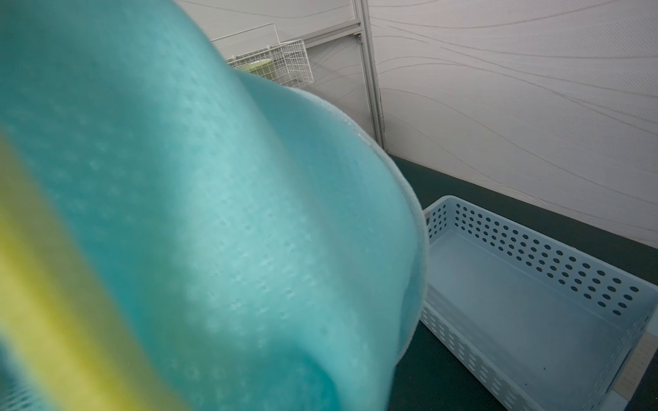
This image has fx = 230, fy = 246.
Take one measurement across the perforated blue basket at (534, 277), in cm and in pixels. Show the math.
Actual span: about 23.2 cm
Edge pixels: (489, 391), (555, 240)
Span in pixels = sqrt((555 - 489)^2 + (391 - 240)^2) = 165 px
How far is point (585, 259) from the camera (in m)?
0.329
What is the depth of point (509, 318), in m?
0.361
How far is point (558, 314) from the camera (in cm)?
34.9
